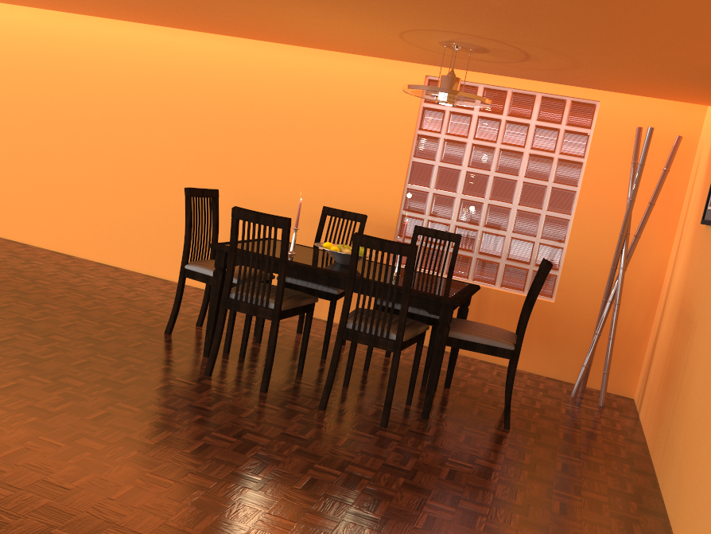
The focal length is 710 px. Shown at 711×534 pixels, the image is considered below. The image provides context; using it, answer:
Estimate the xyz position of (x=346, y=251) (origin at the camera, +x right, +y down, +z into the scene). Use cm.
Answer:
(-5, -8, 354)

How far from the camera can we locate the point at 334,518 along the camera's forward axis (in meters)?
2.19

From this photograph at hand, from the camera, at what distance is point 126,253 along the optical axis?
5278mm

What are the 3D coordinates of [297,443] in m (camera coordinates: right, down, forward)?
(-0.22, 0.68, 2.70)

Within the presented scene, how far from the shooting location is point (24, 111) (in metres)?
5.45

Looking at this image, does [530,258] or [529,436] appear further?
[530,258]

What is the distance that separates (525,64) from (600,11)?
1.18 metres

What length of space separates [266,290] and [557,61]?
173 centimetres

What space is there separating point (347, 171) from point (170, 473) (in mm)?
2803

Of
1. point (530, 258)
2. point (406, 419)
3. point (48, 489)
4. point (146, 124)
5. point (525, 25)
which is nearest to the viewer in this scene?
point (48, 489)

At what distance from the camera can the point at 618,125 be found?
13.7ft

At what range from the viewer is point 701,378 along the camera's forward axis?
8.64 feet

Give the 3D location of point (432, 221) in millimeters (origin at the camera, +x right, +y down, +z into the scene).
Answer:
(499, -295, 4580)

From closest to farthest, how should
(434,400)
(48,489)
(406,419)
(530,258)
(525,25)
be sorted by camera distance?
(48,489) → (525,25) → (406,419) → (434,400) → (530,258)

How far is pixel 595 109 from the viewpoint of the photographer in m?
4.22

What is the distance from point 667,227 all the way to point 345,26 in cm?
223

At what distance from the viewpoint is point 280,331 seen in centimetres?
432

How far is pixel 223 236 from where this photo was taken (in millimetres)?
5026

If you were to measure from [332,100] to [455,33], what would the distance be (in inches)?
68.8

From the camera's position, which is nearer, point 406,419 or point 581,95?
point 406,419

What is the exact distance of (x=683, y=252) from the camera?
3704mm

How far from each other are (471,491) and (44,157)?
4.33 meters
